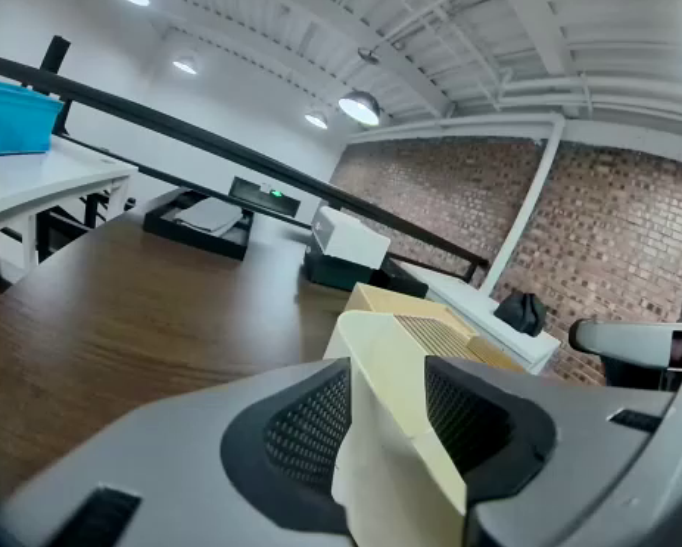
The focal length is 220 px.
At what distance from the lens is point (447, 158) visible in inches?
99.51

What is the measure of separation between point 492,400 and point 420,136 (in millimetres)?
3977

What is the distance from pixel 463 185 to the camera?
2.238m

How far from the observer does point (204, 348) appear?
254 millimetres

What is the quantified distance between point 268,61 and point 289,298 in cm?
568.6

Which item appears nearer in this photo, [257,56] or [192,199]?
[192,199]

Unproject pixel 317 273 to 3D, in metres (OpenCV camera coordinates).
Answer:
(-0.055, 0.000, 0.526)

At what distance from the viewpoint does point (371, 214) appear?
1.172 metres

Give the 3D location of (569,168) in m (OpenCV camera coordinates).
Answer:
(1.915, -0.858, 1.129)

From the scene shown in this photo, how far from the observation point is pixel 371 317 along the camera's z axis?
185mm

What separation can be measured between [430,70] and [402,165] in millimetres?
1607

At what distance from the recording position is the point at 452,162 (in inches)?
95.62

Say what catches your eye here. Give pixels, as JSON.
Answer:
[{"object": "box", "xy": [423, 328]}]

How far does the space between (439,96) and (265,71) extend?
409.6 cm

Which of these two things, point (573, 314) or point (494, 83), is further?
point (494, 83)

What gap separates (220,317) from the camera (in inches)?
12.37

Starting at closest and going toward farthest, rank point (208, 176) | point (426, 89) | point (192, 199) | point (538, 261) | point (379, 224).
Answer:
1. point (192, 199)
2. point (538, 261)
3. point (426, 89)
4. point (379, 224)
5. point (208, 176)

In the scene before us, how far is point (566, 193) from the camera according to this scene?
3.829ft
